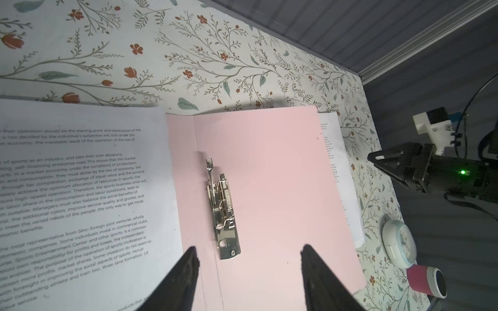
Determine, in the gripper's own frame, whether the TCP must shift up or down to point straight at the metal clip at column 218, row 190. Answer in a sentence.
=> Go down.
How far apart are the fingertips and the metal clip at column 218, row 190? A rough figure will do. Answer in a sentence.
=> I estimate 6 inches.
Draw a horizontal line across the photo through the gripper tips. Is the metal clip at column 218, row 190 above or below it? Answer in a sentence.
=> The metal clip at column 218, row 190 appears above the gripper tips in the photo.
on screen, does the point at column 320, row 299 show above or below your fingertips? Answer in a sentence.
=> In the picture, the point at column 320, row 299 is below the fingertips.
